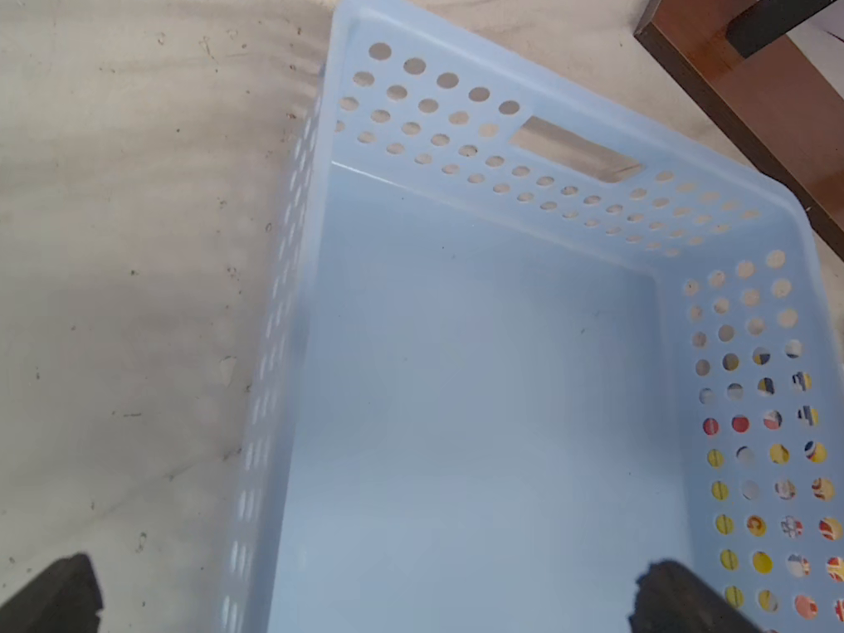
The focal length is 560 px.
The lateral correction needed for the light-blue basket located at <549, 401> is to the right.
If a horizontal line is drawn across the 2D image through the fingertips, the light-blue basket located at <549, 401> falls above it.
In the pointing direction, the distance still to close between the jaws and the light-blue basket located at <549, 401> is 160 millimetres.
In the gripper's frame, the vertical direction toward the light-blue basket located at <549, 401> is down.
